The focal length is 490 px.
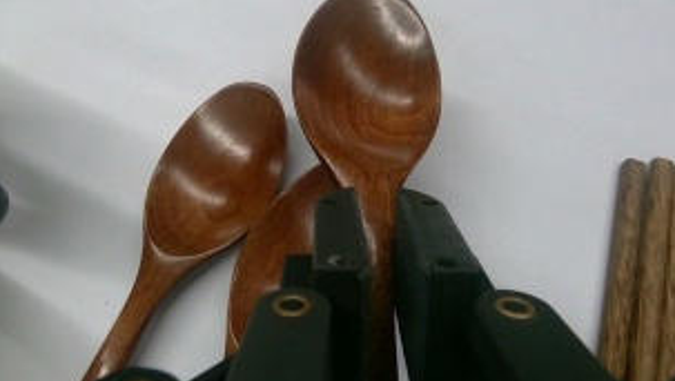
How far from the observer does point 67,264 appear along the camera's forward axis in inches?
6.13

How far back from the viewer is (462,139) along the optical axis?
0.181 m

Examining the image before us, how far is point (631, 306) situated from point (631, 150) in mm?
63

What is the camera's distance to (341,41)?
0.134 metres

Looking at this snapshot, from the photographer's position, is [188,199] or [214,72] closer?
[188,199]

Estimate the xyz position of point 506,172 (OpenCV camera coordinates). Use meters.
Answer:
(0.060, -0.006, 0.174)

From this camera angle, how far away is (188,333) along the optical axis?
0.144m

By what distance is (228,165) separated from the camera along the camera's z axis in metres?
0.157

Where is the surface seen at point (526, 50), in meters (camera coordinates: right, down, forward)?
(0.080, -0.059, 0.205)

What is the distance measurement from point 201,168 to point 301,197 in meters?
0.036

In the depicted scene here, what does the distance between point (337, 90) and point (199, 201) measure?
0.058 meters

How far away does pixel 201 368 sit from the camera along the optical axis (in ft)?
0.454

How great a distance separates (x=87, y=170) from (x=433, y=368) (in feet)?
0.488

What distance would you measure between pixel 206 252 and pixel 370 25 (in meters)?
0.082

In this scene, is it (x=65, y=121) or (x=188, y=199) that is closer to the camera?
(x=188, y=199)

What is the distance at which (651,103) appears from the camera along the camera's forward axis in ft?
0.626

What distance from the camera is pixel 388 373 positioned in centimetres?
8.5

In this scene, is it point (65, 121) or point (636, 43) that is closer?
point (65, 121)

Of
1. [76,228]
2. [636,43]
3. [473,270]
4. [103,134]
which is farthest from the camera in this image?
[636,43]

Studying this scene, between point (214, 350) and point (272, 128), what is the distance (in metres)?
0.073

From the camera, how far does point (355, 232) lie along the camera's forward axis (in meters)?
0.085

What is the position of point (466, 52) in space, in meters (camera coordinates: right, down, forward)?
(0.054, -0.058, 0.205)

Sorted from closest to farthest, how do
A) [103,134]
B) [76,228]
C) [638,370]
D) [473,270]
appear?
[473,270] < [638,370] < [76,228] < [103,134]
